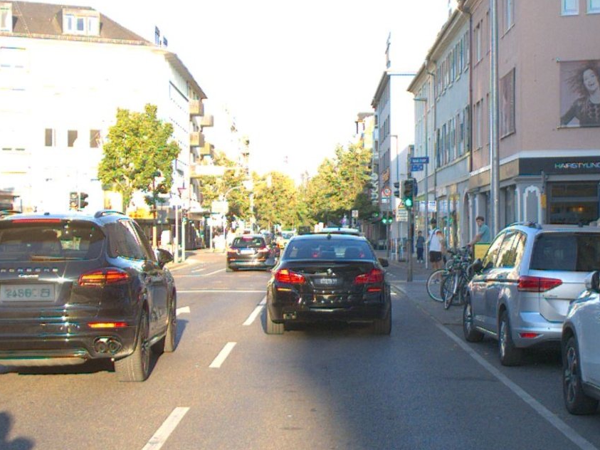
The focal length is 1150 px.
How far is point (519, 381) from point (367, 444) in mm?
4153

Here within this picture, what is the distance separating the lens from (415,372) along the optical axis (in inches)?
499

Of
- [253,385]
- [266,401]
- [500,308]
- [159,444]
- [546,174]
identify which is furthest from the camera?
[546,174]

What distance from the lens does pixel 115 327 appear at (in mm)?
11042

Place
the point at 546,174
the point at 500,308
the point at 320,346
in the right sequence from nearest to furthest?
the point at 500,308, the point at 320,346, the point at 546,174

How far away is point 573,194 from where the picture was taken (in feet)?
141

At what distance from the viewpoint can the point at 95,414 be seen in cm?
978

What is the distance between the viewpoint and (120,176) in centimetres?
5515

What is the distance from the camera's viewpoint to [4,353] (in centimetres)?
1084

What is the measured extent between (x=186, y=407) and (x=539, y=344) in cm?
465

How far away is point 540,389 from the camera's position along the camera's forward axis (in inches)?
446

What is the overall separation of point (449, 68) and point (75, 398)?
50085mm

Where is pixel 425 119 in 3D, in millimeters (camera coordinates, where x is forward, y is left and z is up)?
(72219, -7952, 6354)

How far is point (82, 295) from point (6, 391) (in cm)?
123

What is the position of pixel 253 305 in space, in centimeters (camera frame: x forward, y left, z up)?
(2385, 96, -159)

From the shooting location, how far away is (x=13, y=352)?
35.5ft

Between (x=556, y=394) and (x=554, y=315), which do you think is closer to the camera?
(x=556, y=394)

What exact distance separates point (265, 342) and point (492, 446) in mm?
7854

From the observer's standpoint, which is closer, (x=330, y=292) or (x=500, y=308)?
(x=500, y=308)

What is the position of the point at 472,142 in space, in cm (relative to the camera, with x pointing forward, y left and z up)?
(4999, -755, 345)

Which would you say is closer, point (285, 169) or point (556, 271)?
point (556, 271)

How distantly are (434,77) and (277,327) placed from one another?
5009 centimetres

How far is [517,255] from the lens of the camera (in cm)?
1343
